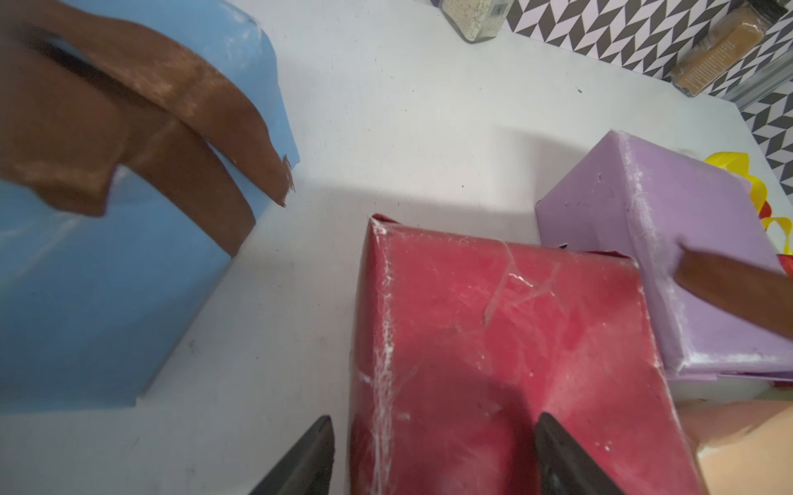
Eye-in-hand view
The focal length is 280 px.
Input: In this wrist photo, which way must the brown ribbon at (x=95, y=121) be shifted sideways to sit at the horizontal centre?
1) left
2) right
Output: 2)
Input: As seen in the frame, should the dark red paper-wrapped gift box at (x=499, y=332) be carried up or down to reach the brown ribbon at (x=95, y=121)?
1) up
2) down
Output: 1)
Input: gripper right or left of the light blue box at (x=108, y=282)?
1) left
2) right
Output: 2)
